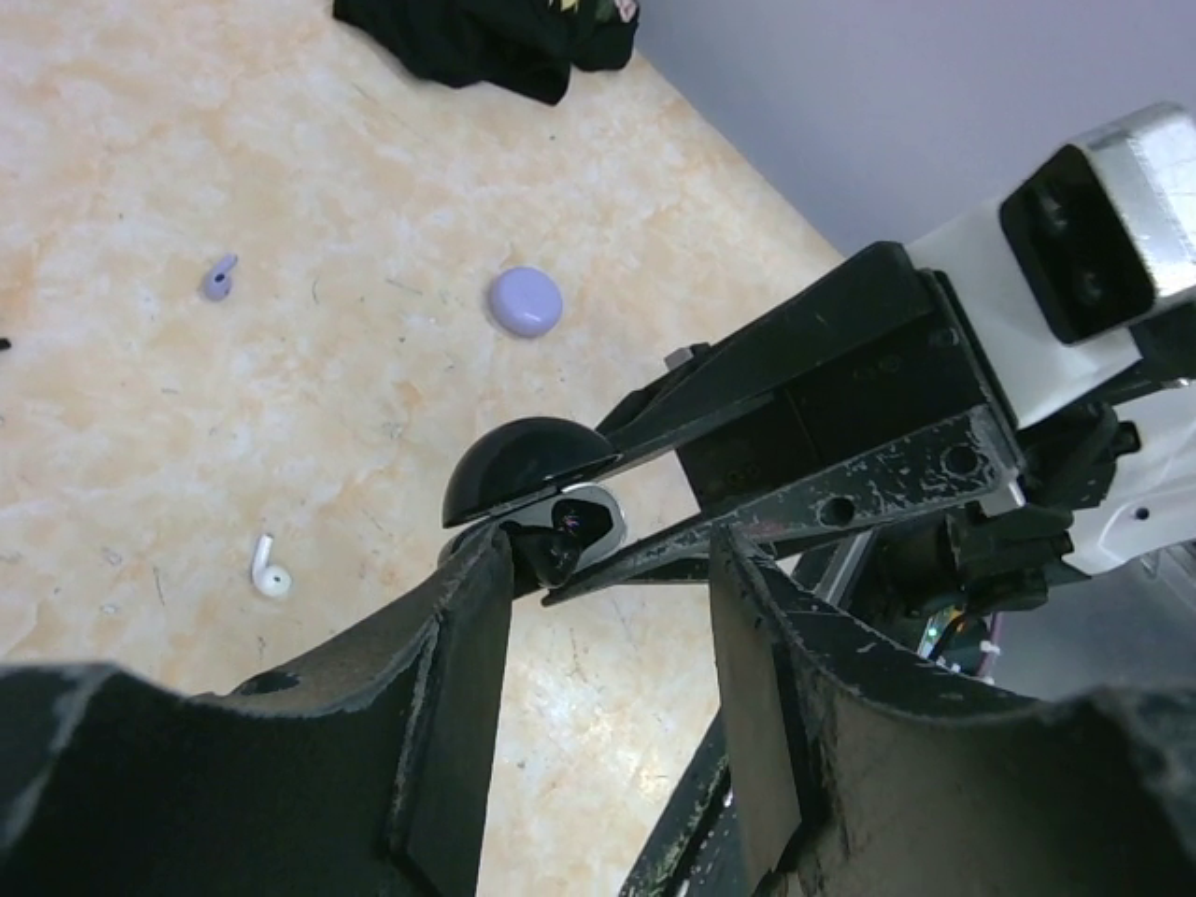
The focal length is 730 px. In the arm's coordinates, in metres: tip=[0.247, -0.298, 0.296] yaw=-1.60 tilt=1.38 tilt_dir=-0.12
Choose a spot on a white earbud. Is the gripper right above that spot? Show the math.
White earbud: at (271, 580)
Spot straight below the gripper: (561, 583)
Error right in the picture ≈ -0.070 m
Error up in the picture ≈ 0.059 m
Picture right, in the arm's axes = (cos(yaw), sin(yaw)) = (cos(-1.60), sin(-1.60)) = (-0.029, -1.000)
Picture up, in the arm's axes = (-sin(yaw), cos(yaw)) = (1.000, -0.029)
Move = error right · picture right + error up · picture up = -0.070 · (-0.029, -1.000) + 0.059 · (1.000, -0.029) = (0.061, 0.068) m
Goal = tip + move = (0.247, -0.298) + (0.061, 0.068) = (0.308, -0.230) m
Length of the move = √(0.061² + 0.068²) = 0.091 m
Lined up (within 0.02 m)? 0.091 ≥ 0.02, so no
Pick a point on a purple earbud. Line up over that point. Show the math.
Purple earbud: at (217, 281)
Spot straight below the gripper: (561, 583)
Error right in the picture ≈ -0.133 m
Error up in the picture ≈ 0.223 m
Picture right, in the arm's axes = (cos(yaw), sin(yaw)) = (cos(-1.60), sin(-1.60)) = (-0.029, -1.000)
Picture up, in the arm's axes = (-sin(yaw), cos(yaw)) = (1.000, -0.029)
Move = error right · picture right + error up · picture up = -0.133 · (-0.029, -1.000) + 0.223 · (1.000, -0.029) = (0.227, 0.127) m
Goal = tip + move = (0.247, -0.298) + (0.227, 0.127) = (0.474, -0.171) m
Length of the move = √(0.227² + 0.127²) = 0.260 m
Lined up to begin with (within 0.02 m)? 0.260 ≥ 0.02, so no
